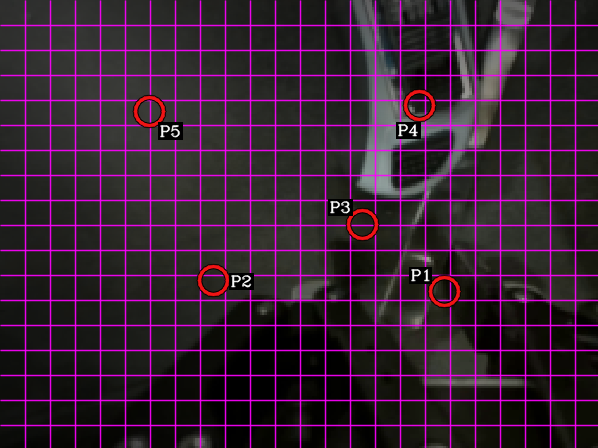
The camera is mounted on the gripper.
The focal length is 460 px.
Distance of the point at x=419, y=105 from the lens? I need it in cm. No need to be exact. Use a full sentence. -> The point at x=419, y=105 lies at roughly 13 cm from the camera.
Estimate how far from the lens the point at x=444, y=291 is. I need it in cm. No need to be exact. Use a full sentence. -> The distance between the camera and the point at x=444, y=291 comes out to 18 cm.
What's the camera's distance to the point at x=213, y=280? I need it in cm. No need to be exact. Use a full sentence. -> The depth at the point at x=213, y=280 is 18 cm.
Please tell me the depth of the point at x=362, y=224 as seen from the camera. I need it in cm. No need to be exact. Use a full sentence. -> The point at x=362, y=224 appears at a camera distance of 17 cm.
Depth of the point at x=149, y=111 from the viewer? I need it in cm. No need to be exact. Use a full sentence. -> Looking through the camera, the point at x=149, y=111 is about 15 cm away.
